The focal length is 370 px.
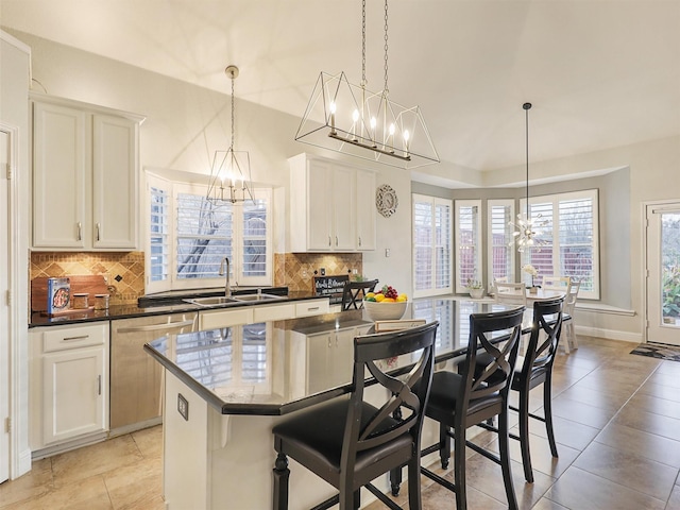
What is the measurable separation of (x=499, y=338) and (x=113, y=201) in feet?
9.76

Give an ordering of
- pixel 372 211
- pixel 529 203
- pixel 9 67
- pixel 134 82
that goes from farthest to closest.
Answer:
pixel 529 203, pixel 372 211, pixel 134 82, pixel 9 67

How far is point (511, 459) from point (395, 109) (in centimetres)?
413

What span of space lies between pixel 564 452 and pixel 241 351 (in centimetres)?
236

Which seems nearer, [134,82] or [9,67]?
[9,67]

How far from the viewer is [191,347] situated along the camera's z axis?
5.77ft

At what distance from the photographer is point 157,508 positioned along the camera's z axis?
203cm

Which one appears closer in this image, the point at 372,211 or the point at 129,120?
the point at 129,120

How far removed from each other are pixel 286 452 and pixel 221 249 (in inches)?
119

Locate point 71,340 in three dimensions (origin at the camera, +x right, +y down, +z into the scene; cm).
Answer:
(-182, 58, 252)

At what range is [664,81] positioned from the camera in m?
4.30

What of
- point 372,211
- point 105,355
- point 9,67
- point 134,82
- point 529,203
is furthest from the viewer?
point 529,203

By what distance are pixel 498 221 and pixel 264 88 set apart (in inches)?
204

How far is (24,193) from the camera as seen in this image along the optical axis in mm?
2350

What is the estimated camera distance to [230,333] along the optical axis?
208 cm

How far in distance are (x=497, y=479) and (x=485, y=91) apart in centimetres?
441

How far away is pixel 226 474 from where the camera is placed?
147 cm

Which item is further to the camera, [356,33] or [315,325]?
[356,33]

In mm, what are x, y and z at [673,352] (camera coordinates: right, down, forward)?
(4471, 1305, 4980)

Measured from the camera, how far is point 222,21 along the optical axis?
314 centimetres

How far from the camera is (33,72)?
9.36 ft

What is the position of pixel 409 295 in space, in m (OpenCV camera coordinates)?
(1.11, 0.65, 5.93)

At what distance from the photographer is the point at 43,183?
2.63 meters
